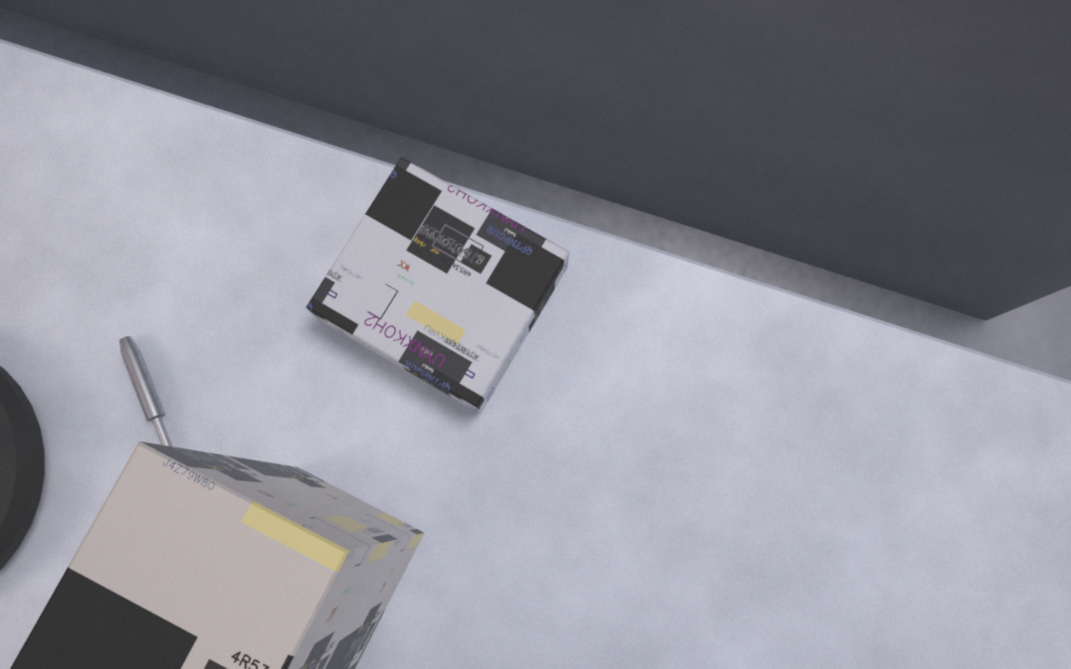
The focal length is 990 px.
Range to the box @ column 440, row 284? Answer: 39.6 cm.
Figure out whether the spot at column 360, row 267 or the spot at column 554, row 46 is nearer the camera. Answer: The spot at column 360, row 267.
How far off is the plug @ column 144, row 387 from whoever took this picture? Answer: 41.1 cm.
What distance separates the spot at column 899, row 189 from the camera? Answer: 90.9 cm.
Range to the spot at column 411, row 158? Answer: 122.1 cm.
How far are the spot at column 36, row 487 and the plug @ column 144, row 387 from each other? Answer: 5.7 cm.
How far from the camera would you say the spot at column 387, row 575 is? Answer: 35.2 cm.
How far from the camera would you say the spot at column 36, row 487 is? Answer: 40.1 cm.
